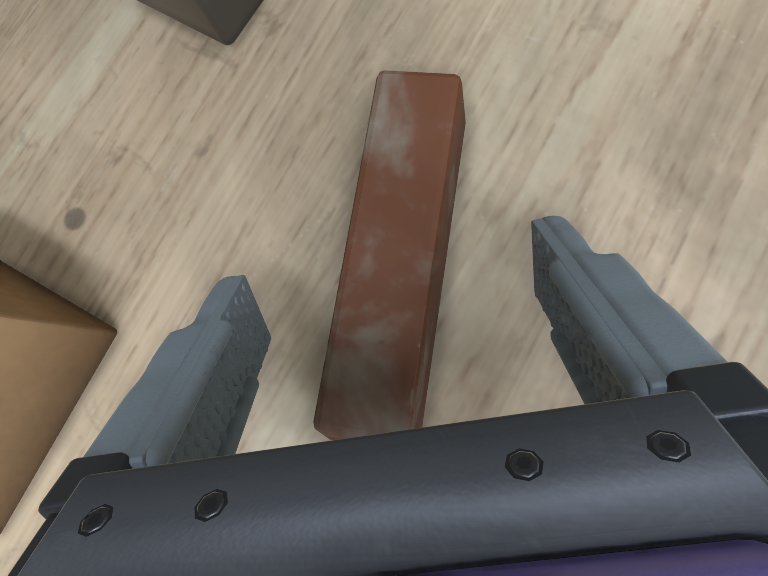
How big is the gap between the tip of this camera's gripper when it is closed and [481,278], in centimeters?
5.5

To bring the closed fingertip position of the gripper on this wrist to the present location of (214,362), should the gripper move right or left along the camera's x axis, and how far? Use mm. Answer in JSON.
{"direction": "left", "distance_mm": 46}

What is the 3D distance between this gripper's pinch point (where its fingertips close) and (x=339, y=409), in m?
0.05

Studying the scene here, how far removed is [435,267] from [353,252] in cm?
3.1

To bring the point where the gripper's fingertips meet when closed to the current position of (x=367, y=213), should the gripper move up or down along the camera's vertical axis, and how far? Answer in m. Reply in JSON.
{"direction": "up", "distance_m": 0.026}

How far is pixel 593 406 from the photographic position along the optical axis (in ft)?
0.21

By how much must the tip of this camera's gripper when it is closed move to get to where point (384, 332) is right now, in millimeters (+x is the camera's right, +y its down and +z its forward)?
(-2, 17, 5)

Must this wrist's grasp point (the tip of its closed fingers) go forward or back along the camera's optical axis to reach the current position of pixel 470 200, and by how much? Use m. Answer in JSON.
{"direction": "forward", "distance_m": 0.045}

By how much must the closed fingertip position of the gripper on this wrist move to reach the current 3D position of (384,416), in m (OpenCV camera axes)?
(-0.002, 0.045, -0.001)

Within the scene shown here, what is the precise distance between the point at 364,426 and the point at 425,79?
13.3 centimetres

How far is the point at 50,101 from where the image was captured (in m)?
0.24

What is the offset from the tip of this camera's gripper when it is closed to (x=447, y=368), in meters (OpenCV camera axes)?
(0.024, 0.035, 0.033)

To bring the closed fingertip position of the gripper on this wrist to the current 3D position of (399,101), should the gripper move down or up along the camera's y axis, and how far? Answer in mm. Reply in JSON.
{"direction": "up", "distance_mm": 71}

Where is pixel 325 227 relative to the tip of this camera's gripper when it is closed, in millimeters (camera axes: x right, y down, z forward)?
(-29, -26, 53)

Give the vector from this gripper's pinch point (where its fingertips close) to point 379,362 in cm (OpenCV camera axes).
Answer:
(-0.4, 2.8, 0.3)

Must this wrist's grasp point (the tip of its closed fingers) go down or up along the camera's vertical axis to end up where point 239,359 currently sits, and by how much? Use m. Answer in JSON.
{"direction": "down", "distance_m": 0.023}

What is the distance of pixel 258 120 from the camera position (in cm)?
22.2

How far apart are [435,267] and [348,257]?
32 millimetres

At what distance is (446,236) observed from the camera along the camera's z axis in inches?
7.26

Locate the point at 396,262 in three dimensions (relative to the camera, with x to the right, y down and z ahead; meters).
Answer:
(0.005, -0.009, 0.163)
